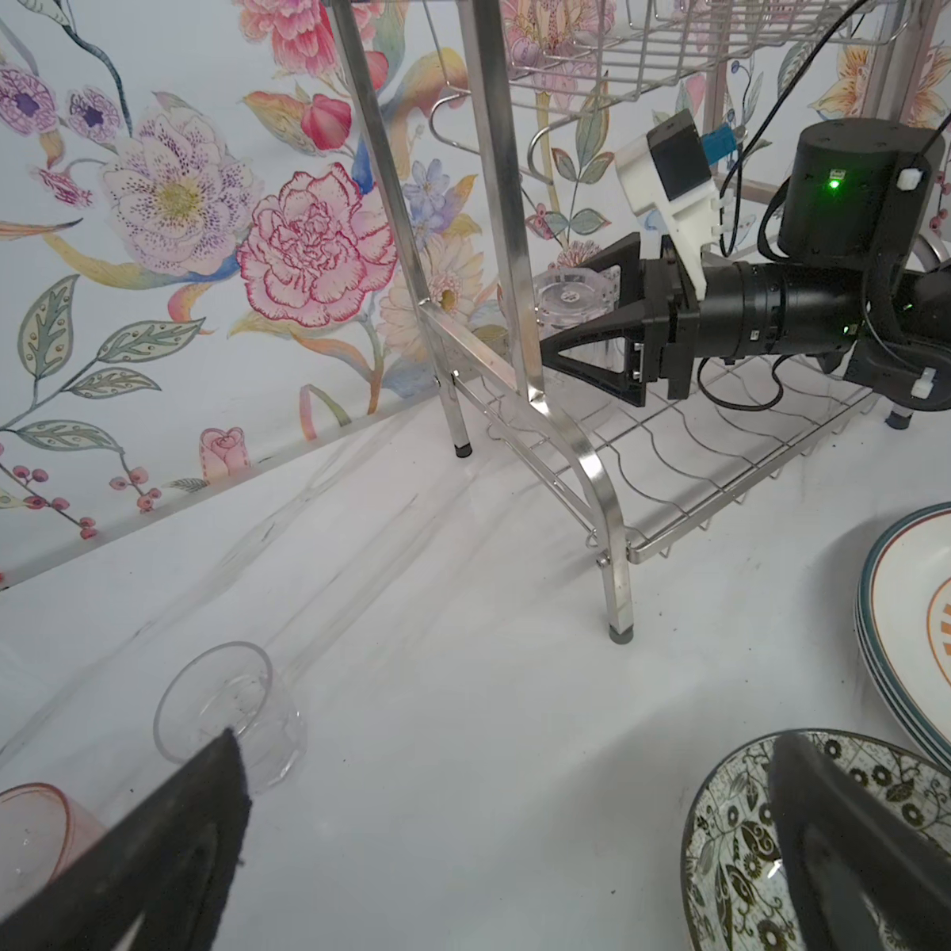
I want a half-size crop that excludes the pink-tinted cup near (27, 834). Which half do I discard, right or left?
left
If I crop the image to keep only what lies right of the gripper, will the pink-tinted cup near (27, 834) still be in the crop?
no
